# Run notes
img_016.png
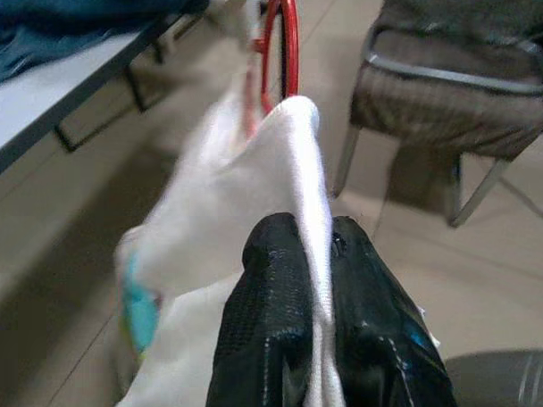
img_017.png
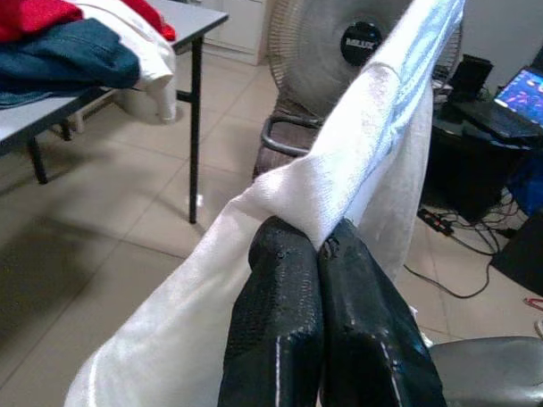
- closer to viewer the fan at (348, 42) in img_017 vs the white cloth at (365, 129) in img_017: The white cloth.
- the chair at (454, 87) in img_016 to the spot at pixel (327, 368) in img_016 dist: 36 inches.
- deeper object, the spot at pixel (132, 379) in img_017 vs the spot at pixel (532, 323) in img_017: The spot at pixel (532, 323) in img_017.
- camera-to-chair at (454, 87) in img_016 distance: 32 inches.
